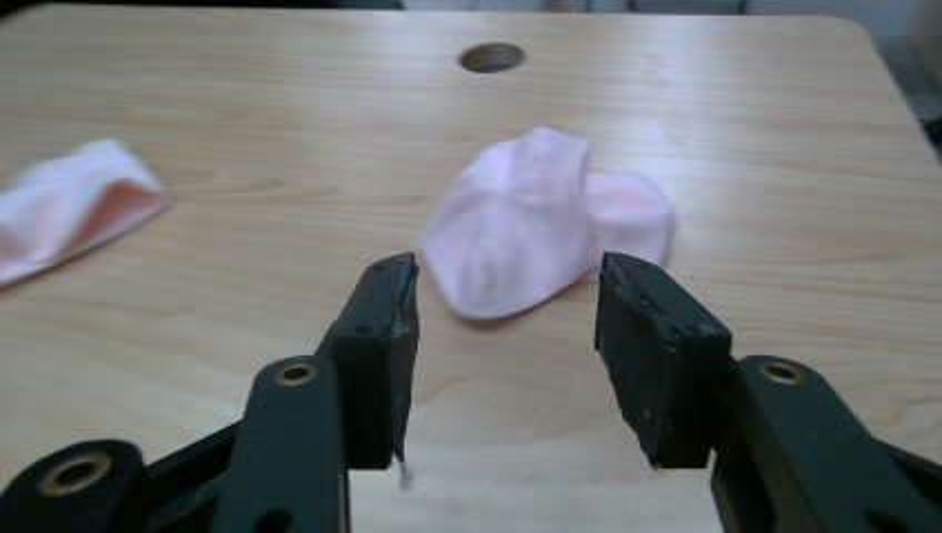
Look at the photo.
Prompt: What length does the pink sock at pixel (527, 220) have?
1: 0.077 metres 2: 0.165 metres 3: 0.113 metres 4: 0.053 metres
Response: 3

Prompt: How far is the pink sock at pixel (527, 220) from where the picture was taken?
1: 0.351 metres 2: 0.205 metres 3: 0.120 metres 4: 0.070 metres
Response: 2

